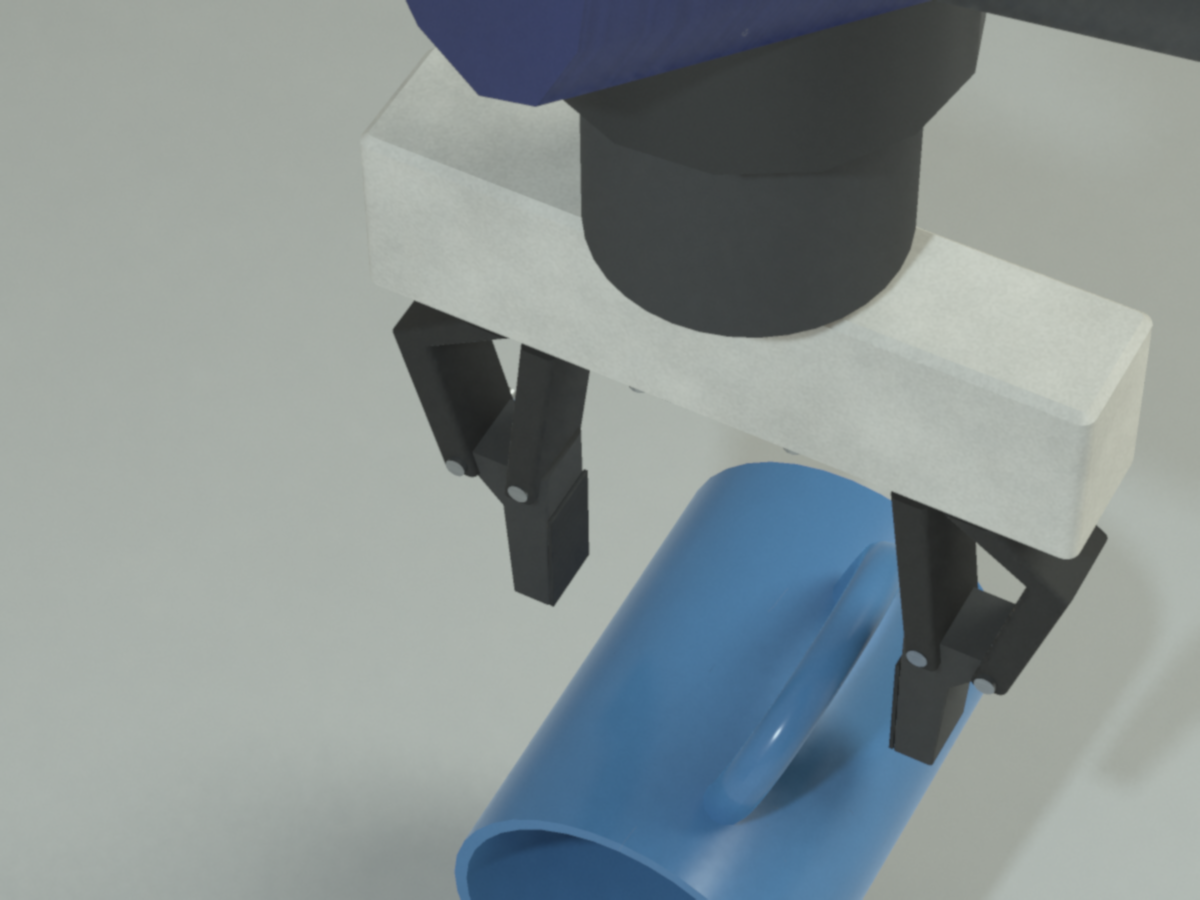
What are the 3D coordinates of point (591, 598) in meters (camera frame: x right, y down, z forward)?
(-0.002, 0.039, 1.105)

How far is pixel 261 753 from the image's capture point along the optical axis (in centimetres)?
105.6

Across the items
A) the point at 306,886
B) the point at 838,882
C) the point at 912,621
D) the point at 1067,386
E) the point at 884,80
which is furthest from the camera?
the point at 306,886

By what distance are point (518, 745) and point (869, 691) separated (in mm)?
173

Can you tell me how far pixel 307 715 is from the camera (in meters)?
1.068

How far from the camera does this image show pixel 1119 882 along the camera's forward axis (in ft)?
3.341

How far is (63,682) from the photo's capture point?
3.538 ft

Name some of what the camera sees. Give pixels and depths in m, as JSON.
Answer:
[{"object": "mug", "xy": [724, 716], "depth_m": 0.891}]

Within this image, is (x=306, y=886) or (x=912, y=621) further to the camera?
(x=306, y=886)

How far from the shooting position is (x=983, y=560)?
1.118 m

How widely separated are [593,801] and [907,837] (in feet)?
0.567

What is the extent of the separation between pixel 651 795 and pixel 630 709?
0.025m

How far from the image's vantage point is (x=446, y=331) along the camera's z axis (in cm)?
85.0

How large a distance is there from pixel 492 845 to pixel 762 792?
8.2cm

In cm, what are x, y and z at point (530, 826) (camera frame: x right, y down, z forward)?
(-1.5, 7.9, 88.2)

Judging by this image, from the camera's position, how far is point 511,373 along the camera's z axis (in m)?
1.185

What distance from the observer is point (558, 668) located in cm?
108.3

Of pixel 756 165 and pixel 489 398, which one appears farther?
pixel 489 398
